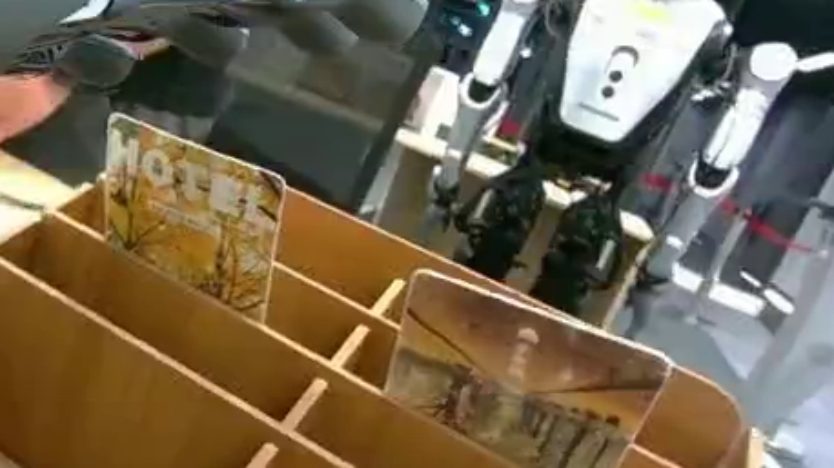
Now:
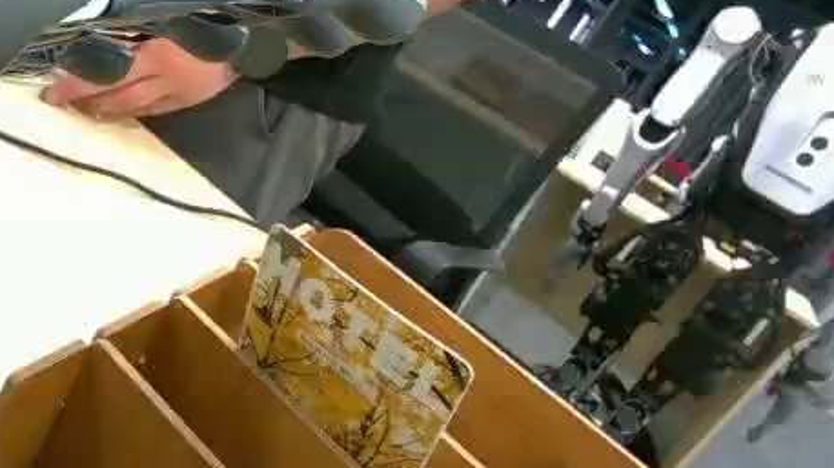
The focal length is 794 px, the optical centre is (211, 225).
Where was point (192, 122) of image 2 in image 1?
[49, 143]
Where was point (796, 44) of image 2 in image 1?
out of view
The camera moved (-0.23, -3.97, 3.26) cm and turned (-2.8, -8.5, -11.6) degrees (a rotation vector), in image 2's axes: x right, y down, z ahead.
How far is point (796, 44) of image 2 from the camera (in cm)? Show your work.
In image 1: out of view, so can't triangulate
Estimated depth ~ 172.3 cm
